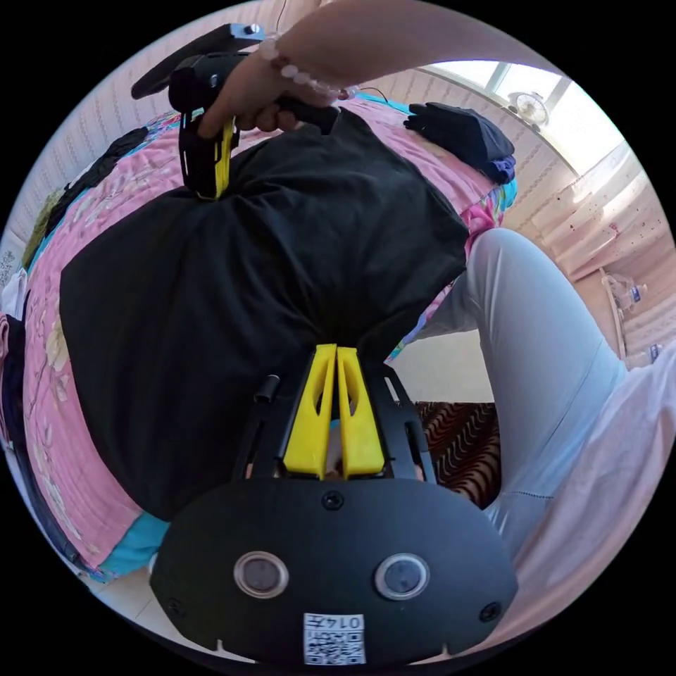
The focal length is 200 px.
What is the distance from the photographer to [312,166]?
168 millimetres

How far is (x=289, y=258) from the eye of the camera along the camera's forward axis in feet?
0.445

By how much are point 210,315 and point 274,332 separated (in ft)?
0.153

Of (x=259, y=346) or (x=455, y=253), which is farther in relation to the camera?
(x=455, y=253)

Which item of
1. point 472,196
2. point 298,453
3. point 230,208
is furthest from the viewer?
point 472,196

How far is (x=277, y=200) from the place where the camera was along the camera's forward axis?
0.142 metres

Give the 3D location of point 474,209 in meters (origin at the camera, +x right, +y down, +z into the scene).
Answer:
(0.230, -0.235, 0.252)

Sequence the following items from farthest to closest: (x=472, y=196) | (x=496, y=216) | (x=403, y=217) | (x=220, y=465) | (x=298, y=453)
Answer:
(x=496, y=216), (x=472, y=196), (x=403, y=217), (x=220, y=465), (x=298, y=453)

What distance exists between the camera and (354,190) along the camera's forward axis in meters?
0.167

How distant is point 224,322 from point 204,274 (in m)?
0.040

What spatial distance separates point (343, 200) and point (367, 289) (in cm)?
9.3

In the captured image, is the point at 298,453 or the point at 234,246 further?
the point at 234,246

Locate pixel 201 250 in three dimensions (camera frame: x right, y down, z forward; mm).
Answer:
(-107, -72, 120)

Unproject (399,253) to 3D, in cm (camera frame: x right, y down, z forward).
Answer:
(5.7, -9.1, 18.1)

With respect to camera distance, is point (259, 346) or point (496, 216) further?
point (496, 216)

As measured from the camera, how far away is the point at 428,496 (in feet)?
0.146

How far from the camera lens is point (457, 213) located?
0.750 feet

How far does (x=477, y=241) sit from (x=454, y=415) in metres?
0.318

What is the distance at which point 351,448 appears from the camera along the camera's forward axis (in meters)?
0.066

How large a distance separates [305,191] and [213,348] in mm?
160

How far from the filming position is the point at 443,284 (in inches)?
8.56

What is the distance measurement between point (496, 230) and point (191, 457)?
0.510 m

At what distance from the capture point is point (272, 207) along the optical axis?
5.55 inches
